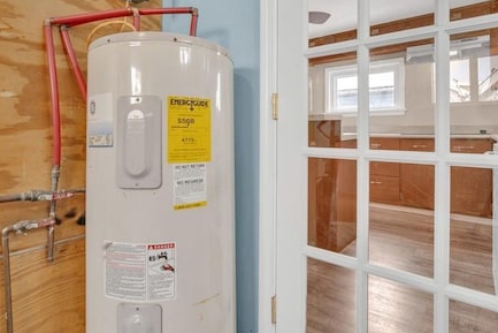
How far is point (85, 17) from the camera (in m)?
1.121
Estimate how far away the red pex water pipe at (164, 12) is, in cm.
125.9
